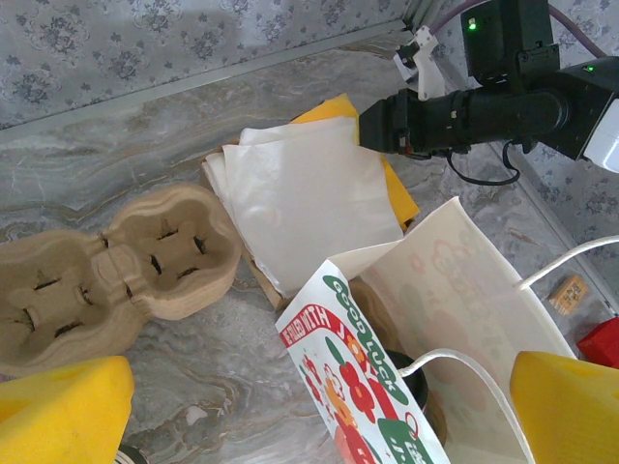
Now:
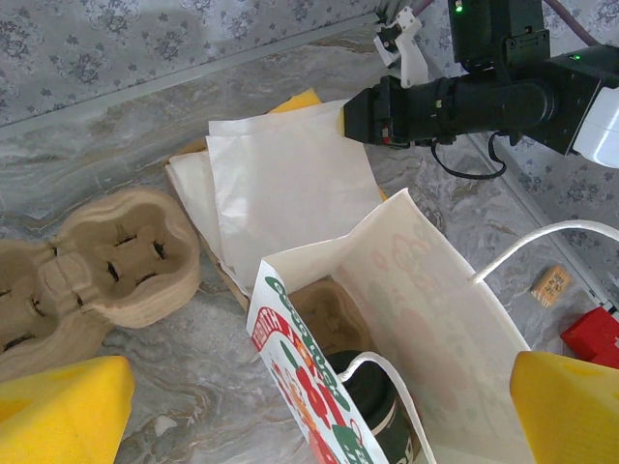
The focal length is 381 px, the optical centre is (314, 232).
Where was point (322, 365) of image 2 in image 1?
[379, 361]
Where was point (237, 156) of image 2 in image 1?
[270, 156]
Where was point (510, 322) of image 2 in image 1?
[553, 327]
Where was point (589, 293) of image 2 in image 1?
[604, 303]
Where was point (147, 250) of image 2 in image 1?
[188, 245]
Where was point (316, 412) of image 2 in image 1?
[359, 406]
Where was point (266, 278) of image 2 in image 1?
[324, 277]
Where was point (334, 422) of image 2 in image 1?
[381, 416]
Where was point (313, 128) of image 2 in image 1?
[345, 132]
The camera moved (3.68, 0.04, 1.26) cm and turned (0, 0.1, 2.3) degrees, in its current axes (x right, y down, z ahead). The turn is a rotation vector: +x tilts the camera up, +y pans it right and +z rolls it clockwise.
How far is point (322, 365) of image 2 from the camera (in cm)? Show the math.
Match in image 1: (379, 361)
Lens distortion: small
Corrected for the turn = (379, 361) rotated by (0, -0.1, -2.3) degrees = (383, 358)
Shift in x = 383 − 322 = 61 px
Pixels from centre = 383 − 314 = 69 px
Depth = (focal length × move right − pixels from centre × move ahead) ÷ shift = (381 × 3.68 − 69 × 1.26) ÷ 61 = (1402.08 − 86.94) ÷ 61 = 1315.14 ÷ 61 = 21.6 cm
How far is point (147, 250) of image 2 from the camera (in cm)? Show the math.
Match in image 1: (188, 245)
Lens distortion: small
Corrected for the turn = (188, 245) rotated by (0, -0.1, -2.3) degrees = (188, 250)
Shift in x = 188 − 147 = 41 px
Pixels from centre = 188 − 314 = -126 px
Depth = (focal length × move right − pixels from centre × move ahead) ÷ shift = (381 × 3.68 − (-126) × 1.26) ÷ 41 = (1402.08 − (-158.76)) ÷ 41 = 1560.84 ÷ 41 = 38.1 cm
